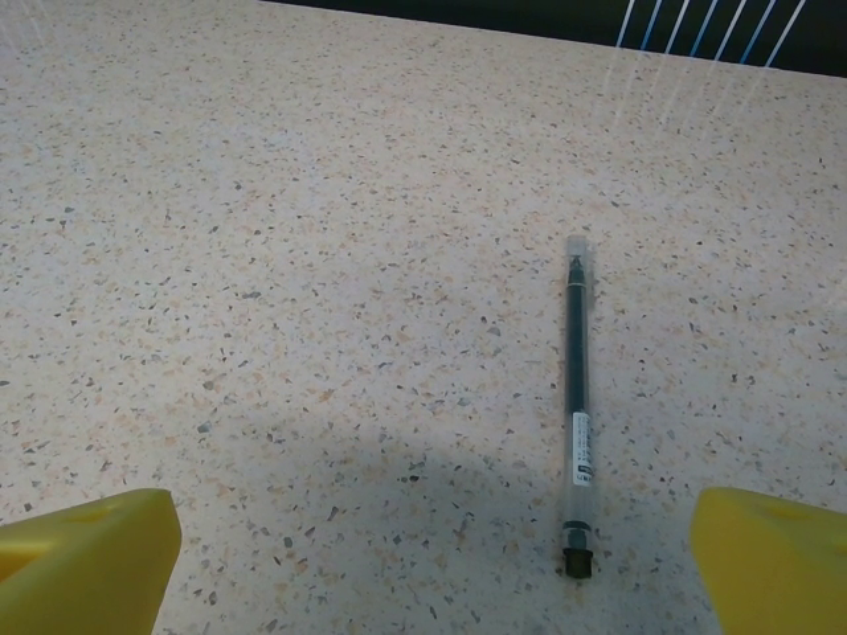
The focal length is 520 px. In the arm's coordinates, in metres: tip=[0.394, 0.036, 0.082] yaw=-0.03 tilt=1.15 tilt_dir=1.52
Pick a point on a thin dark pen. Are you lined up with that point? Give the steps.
Thin dark pen: at (579, 398)
Where the gripper would land if lowered vertically: (418, 602)
Offset right in the picture ≈ 0.058 m
Offset up in the picture ≈ 0.067 m
Picture right, in the arm's axes = (cos(yaw), sin(yaw)) = (cos(-0.03), sin(-0.03)) = (1.000, -0.030)
Picture up, in the arm's axes = (-sin(yaw), cos(yaw)) = (0.030, 1.000)
Move = offset right × picture right + offset up × picture up = 0.058 × (1.000, -0.030) + 0.067 × (0.030, 1.000) = (0.060, 0.065) m
New position = tip + move = (0.394, 0.036) + (0.060, 0.065) = (0.454, 0.101) m
Length of the move = √(0.060² + 0.065²) = 0.088 m
Lined up (within 0.02 m)? 0.088 ≥ 0.02, so no
